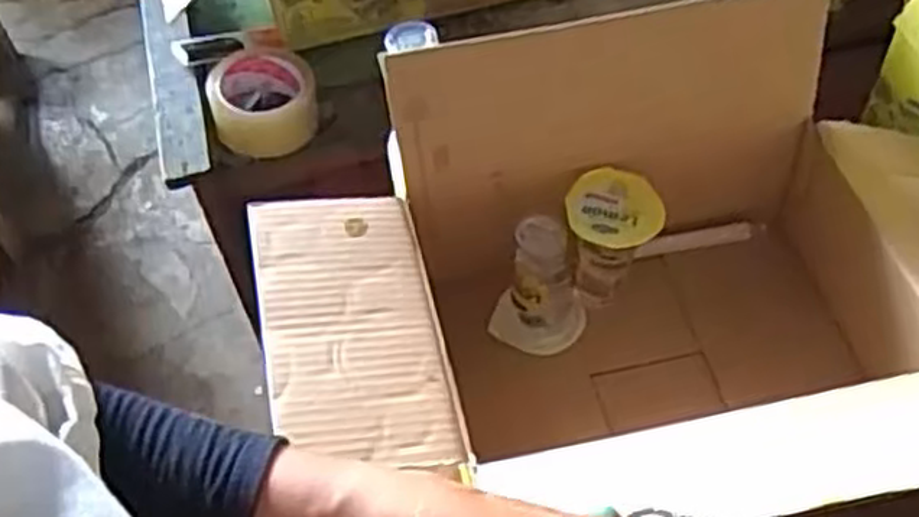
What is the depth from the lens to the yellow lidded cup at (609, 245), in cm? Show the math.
Edge pixels: (599, 167), (599, 308)
True size parallel to the image plane ≈ 11.5 cm
Size in the image = 308 - 167 = 141 px
Focal length ≈ 960 px
Depth = focal length · true size / size in the image = 960 · 11.5 / 141 = 78.3 cm
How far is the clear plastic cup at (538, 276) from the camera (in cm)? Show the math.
Edge pixels: (537, 214), (537, 355)
True size parallel to the image plane ≈ 11.3 cm
Size in the image = 355 - 214 = 141 px
Depth = focal length · true size / size in the image = 960 · 11.3 / 141 = 76.9 cm
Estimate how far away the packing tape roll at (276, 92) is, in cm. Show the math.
Edge pixels: (207, 102), (318, 103)
True size parallel to the image plane ≈ 10.6 cm
Size in the image = √((318 - 207)² + (103 - 102)²) = 111 px
Depth = focal length · true size / size in the image = 960 · 10.6 / 111 = 91.7 cm
